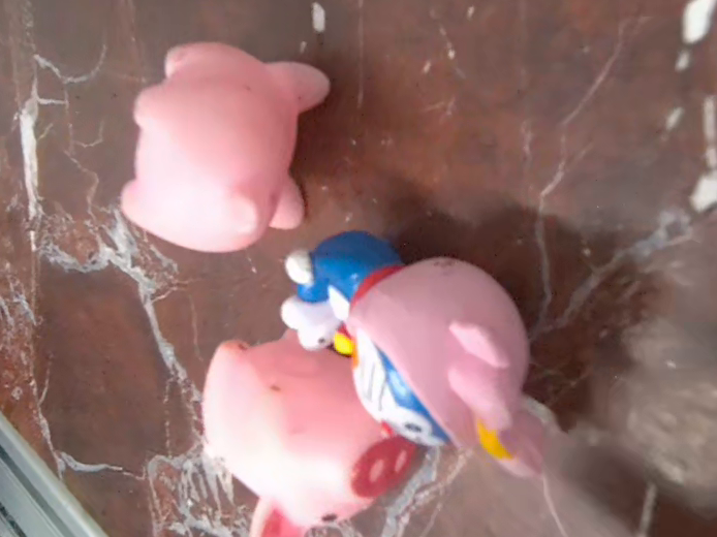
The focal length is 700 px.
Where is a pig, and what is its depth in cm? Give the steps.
Position in the image: (301, 446)
Opposite edges: (258, 345), (344, 517)
Size in pixels = sqrt((344 - 258)**2 + (517 - 345)**2) = 192 px
True size ~ 3.3 cm
Distance = focal length * true size / size in pixels = 700 * 3.3 / 192 = 12.0 cm
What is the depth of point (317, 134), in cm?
14.4
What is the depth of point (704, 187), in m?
0.10
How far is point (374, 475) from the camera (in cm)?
12.1
